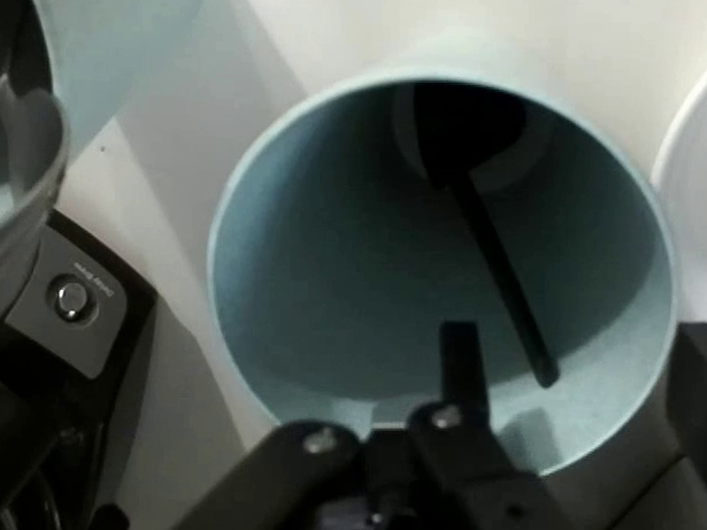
[INFO] distance camera to the surface at (16, 330): 11.4 inches
[INFO] measured distance the surface at (71, 333) to the surface at (38, 440): 2.4 inches
[INFO] range the surface at (306, 485) to the surface at (77, 178): 9.0 inches
[INFO] the surface at (439, 289) camera range: 9.0 inches
[INFO] more distant: the surface at (306, 485) or the surface at (38, 440): The surface at (38, 440)
[INFO] estimated depth of the surface at (77, 178): 12.2 inches
[INFO] sensor-to-surface at (71, 333) distance: 11.7 inches
[INFO] true distance the surface at (439, 289) to the surface at (16, 330): 5.8 inches
